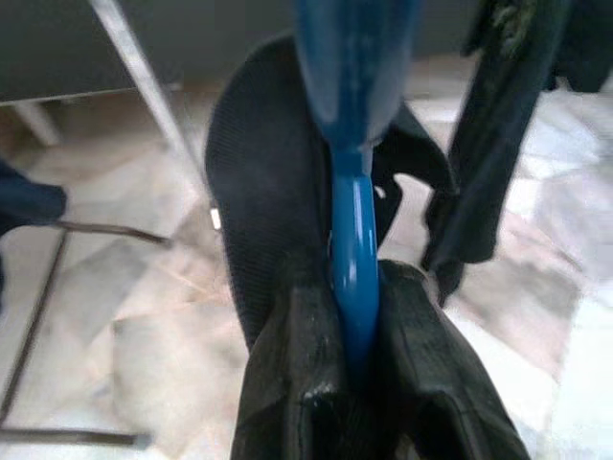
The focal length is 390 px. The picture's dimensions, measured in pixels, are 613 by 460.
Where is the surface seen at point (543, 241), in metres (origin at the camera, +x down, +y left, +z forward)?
(0.029, -0.572, 0.953)

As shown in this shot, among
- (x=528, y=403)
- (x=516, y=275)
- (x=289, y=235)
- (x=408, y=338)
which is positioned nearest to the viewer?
(x=408, y=338)

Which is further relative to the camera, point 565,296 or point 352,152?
point 565,296

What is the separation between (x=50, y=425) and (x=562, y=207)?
1283mm

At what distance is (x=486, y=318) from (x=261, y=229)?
856 mm

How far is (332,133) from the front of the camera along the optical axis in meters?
0.071

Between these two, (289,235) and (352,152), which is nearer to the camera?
(352,152)

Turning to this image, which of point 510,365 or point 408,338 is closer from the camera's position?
point 408,338

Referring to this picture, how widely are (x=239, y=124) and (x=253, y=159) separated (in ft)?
0.038

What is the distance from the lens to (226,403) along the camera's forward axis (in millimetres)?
773

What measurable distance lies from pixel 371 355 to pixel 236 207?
0.061m

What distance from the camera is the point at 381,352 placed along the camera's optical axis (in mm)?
66

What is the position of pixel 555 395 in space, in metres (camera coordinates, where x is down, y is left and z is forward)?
(0.318, -0.467, 0.742)

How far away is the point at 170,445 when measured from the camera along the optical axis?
29.01 inches

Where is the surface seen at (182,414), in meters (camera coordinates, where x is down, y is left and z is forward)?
(0.367, 0.254, 0.767)

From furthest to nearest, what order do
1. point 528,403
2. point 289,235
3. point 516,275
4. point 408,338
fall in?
point 516,275 > point 528,403 > point 289,235 > point 408,338

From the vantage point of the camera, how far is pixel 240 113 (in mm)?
116

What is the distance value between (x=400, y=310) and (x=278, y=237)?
5.0 centimetres

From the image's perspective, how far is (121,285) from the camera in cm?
95.5

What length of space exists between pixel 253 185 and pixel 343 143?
4.8cm

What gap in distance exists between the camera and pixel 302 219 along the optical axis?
10.9cm

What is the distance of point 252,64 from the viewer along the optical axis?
11.6cm

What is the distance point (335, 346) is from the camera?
60 millimetres
